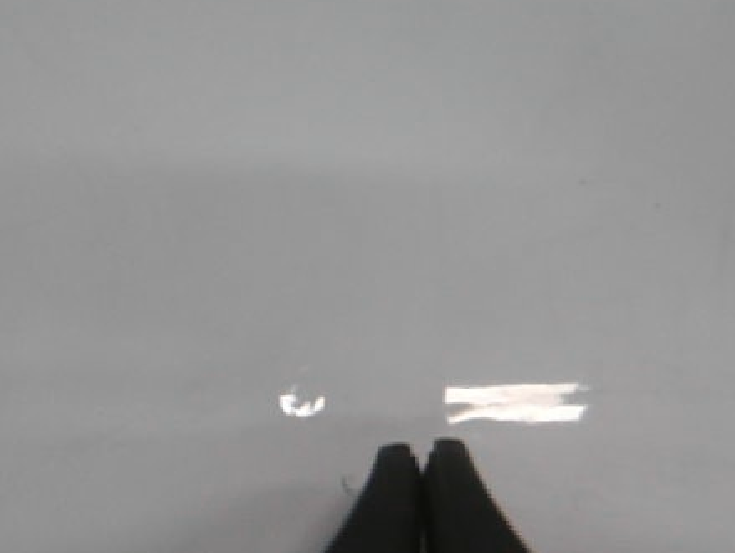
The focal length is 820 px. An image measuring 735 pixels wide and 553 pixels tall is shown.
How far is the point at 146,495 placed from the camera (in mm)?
146

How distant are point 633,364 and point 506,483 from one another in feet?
0.10

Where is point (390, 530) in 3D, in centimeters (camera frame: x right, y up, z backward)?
(0.3, -2.7, -8.8)

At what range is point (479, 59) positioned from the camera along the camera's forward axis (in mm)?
155

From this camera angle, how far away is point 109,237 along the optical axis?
0.15 meters

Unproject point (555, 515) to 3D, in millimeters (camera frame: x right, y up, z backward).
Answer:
(33, -42, -143)

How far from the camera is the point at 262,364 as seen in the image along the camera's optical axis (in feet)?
0.49

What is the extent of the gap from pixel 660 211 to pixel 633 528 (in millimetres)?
57

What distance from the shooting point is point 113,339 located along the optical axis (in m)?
0.15

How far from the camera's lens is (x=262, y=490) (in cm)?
14.5

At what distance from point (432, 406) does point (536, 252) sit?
0.111 feet

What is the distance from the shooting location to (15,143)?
0.512 ft

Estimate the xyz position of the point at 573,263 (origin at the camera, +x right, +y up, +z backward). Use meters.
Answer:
(0.038, 0.002, -0.148)

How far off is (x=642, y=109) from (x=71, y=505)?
0.12 m

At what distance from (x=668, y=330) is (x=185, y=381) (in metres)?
0.09

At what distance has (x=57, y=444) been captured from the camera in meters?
0.15

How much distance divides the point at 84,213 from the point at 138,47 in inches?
1.30

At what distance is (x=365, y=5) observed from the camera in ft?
0.52
